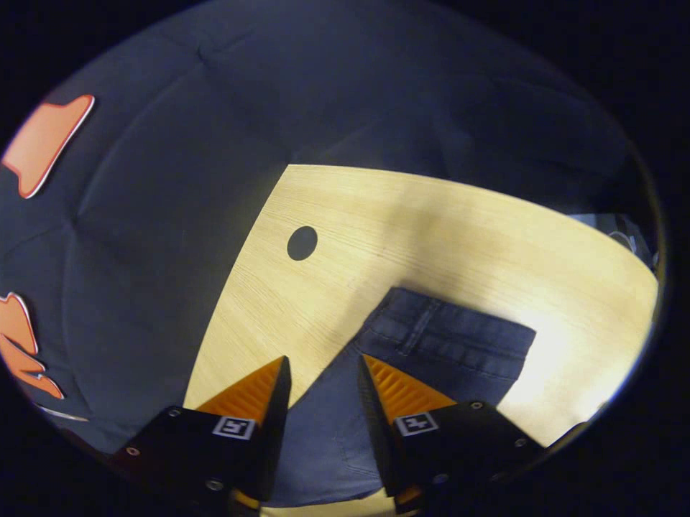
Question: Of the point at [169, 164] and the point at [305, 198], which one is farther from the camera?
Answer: the point at [305, 198]

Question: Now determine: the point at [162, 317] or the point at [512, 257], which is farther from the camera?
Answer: the point at [162, 317]

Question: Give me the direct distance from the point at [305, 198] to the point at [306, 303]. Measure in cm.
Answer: 18.3 cm

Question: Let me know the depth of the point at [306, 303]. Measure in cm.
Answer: 28.8 cm

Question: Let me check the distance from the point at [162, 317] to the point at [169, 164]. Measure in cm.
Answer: 29.3 cm

